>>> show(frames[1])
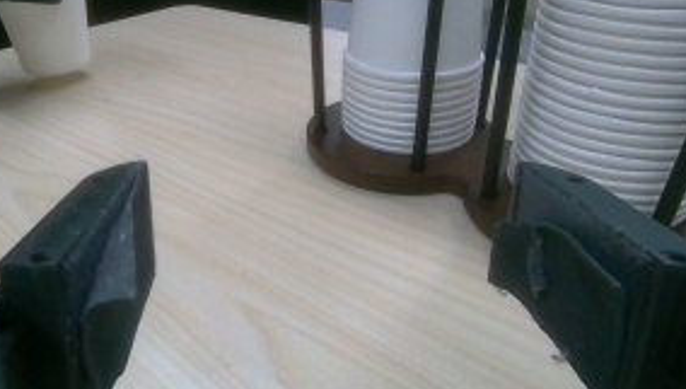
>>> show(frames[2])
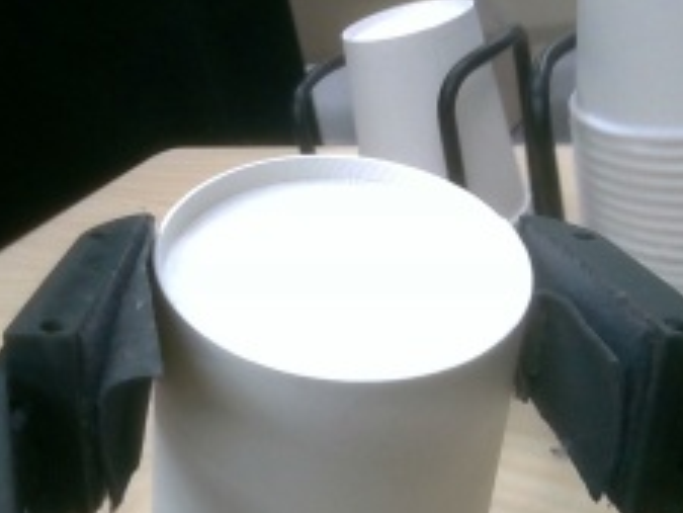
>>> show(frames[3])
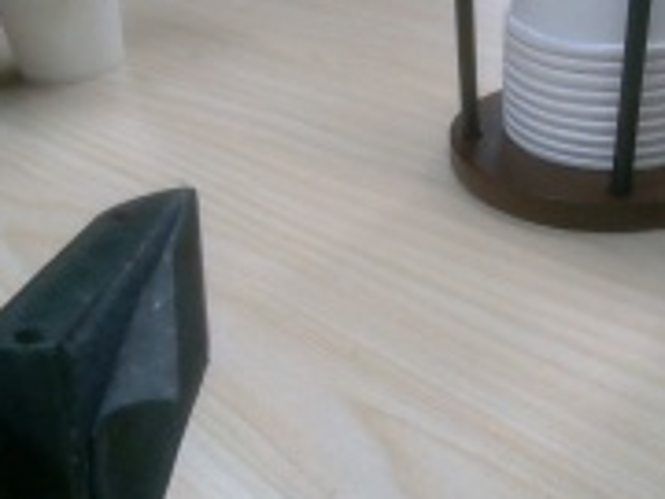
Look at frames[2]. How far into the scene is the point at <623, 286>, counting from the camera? I'd say 0.08 m.
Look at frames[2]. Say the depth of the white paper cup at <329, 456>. That's 0.08 m.
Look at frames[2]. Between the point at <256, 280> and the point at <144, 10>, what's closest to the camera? The point at <256, 280>, by the look of it.
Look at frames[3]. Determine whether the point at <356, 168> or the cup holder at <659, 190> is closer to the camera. Looks like the cup holder at <659, 190>.
